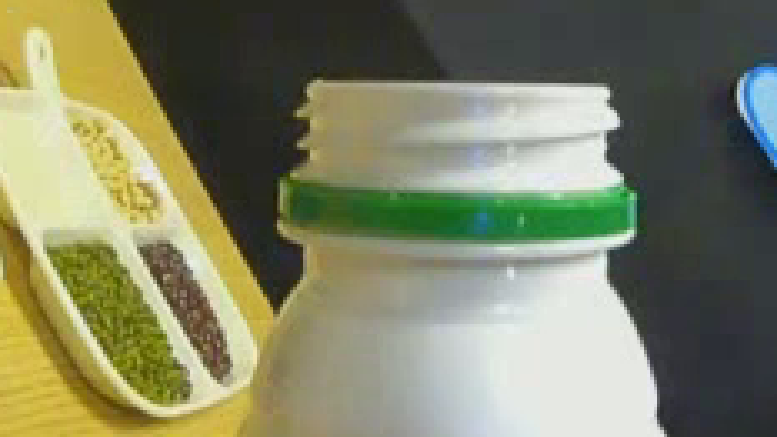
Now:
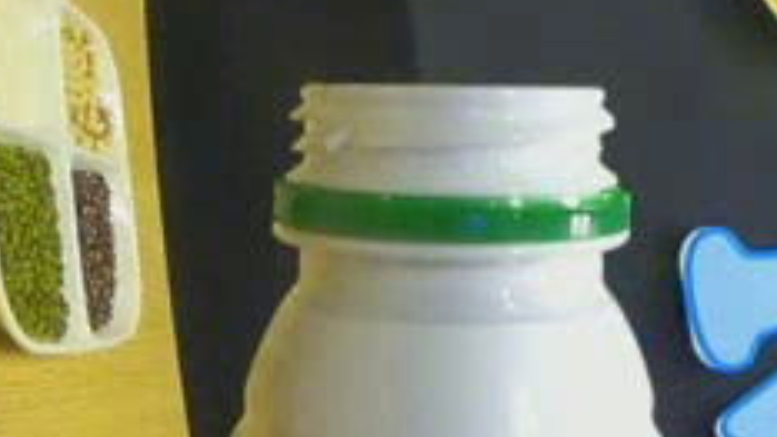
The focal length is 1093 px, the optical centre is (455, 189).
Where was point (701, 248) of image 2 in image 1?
[755, 89]
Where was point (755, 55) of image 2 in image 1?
out of view
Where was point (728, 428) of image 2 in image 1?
out of view
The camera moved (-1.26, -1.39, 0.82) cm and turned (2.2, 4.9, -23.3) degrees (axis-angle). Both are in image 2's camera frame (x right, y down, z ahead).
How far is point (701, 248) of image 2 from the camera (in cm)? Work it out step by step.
Match in image 1: (755, 89)
Lens distortion: too large to triangulate
Estimated depth ≈ 78.5 cm
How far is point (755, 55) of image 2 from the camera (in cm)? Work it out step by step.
Match in image 1: out of view, so can't triangulate
Estimated depth ≈ 79.8 cm
